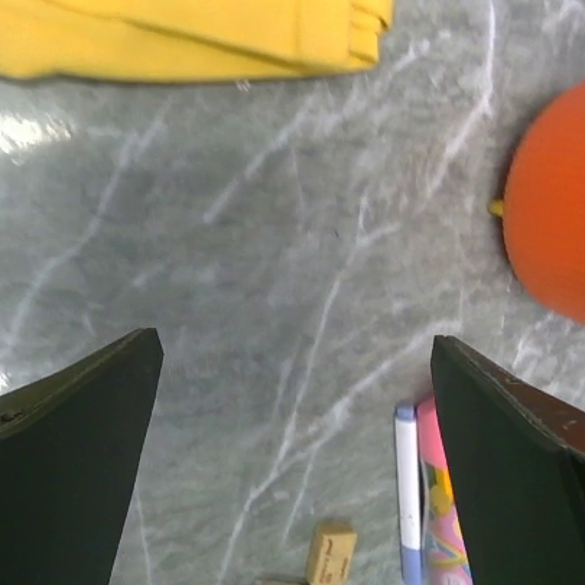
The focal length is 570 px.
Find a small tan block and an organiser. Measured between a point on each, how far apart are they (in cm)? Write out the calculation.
Small tan block: at (334, 538), depth ≈ 31.6 cm
Organiser: at (584, 230), depth ≈ 26.9 cm
Difference across the image ≈ 20.6 cm
Depth difference = 31.6 - 26.9 = 4.7 cm
Straight-line distance = sqrt(difference across the image^2 + depth difference^2) = sqrt(20.6^2 + 4.7^2) = 21.1 cm
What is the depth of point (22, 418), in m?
0.087
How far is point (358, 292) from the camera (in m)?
0.309
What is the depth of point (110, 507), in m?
0.115
